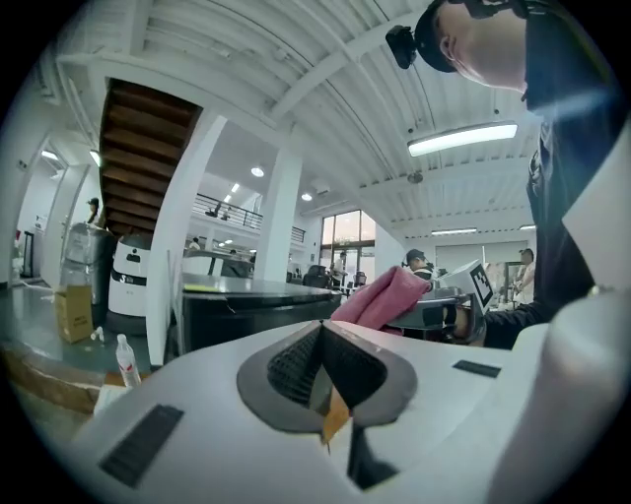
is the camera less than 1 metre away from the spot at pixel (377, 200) No.
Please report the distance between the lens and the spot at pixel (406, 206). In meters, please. 3.08
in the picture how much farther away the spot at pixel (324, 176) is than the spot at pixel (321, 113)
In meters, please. 0.77
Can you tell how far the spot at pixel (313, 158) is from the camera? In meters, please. 1.74
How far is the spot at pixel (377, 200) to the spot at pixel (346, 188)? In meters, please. 1.07
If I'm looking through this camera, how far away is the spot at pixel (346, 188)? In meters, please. 2.34
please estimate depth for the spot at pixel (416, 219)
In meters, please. 3.62
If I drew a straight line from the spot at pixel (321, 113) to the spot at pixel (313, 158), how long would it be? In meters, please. 0.56
